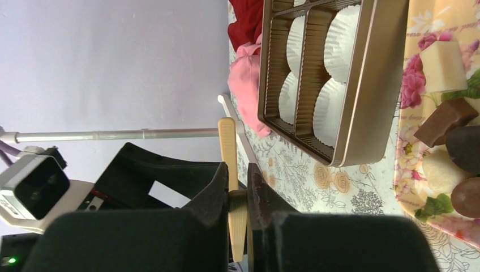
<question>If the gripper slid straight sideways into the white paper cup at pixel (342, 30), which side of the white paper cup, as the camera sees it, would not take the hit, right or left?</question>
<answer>right</answer>
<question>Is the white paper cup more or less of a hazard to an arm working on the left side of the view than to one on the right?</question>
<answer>less</answer>
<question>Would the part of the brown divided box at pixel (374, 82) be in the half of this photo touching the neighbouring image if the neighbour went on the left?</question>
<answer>no</answer>
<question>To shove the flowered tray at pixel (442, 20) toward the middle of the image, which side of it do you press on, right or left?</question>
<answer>right</answer>
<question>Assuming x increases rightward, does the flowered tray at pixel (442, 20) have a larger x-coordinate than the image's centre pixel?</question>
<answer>yes</answer>
